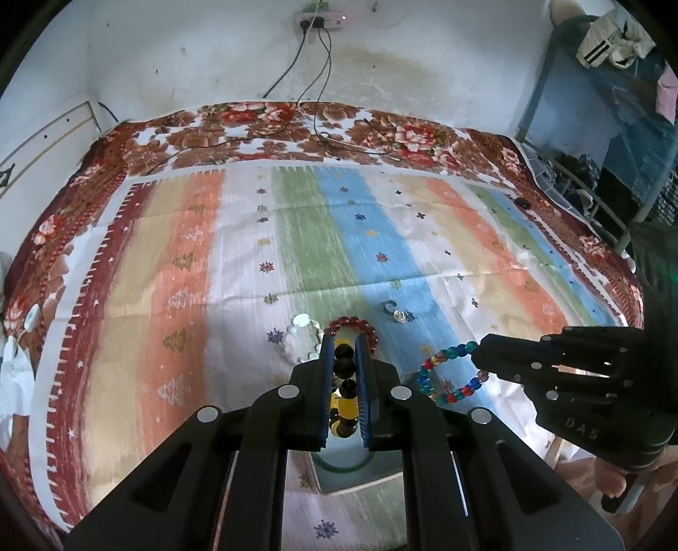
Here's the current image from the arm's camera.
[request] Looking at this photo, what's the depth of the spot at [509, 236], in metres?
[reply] Close to 0.607 m.
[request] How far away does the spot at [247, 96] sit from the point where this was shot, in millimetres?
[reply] Depth: 788 mm.
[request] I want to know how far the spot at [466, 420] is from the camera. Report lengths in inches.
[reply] The depth is 2.5 in.
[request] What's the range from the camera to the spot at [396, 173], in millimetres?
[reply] Looks like 708 mm.
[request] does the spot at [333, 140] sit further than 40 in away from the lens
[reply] No
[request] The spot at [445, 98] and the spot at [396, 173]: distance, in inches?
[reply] About 25.8 in apart.
